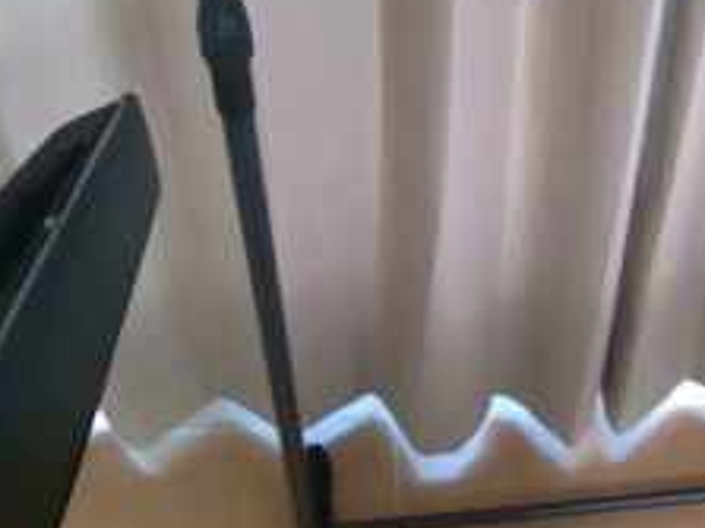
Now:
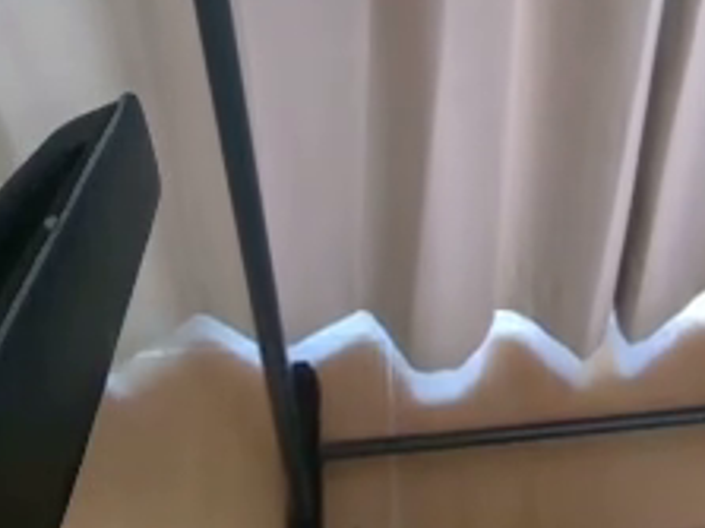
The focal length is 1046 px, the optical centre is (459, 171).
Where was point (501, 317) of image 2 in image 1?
[497, 402]
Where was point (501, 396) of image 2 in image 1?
[496, 480]
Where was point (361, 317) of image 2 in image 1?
[369, 400]
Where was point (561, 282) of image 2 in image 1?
[553, 364]
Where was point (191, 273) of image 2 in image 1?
[215, 364]
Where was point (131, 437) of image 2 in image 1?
[159, 512]
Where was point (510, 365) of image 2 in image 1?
[505, 450]
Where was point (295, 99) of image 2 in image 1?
[314, 227]
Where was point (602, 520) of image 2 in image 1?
out of view
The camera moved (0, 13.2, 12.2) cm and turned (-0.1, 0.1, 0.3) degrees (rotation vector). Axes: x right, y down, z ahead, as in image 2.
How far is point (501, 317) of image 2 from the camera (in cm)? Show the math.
Same point in image 1: (497, 402)
Lens distortion: small
With the camera's turn undone = (497, 402) rotated by (0.1, -0.1, -0.3) degrees = (496, 400)
Parallax in y = 400 − 317 = 83 px
Pixels from centre = 400 − 171 = 229 px
Depth = (focal length × move down − pixels from centre × move ahead) ÷ parallax = (1046 × 13.2 − 229 × 12.2) ÷ 83 = (13807.2 − 2793.8) ÷ 83 = 11013.4 ÷ 83 = 132.7 cm
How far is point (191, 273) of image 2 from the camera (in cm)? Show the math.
Same point in image 1: (215, 364)
Lens distortion: small
With the camera's turn undone = (215, 364) rotated by (0.1, -0.1, -0.3) degrees = (214, 363)
Parallax in y = 363 − 273 = 90 px
Pixels from centre = 363 − 171 = 192 px
Depth = (focal length × move down − pixels from centre × move ahead) ÷ parallax = (1046 × 13.2 − 192 × 12.2) ÷ 90 = (13807.2 − 2342.4) ÷ 90 = 11464.8 ÷ 90 = 127.4 cm
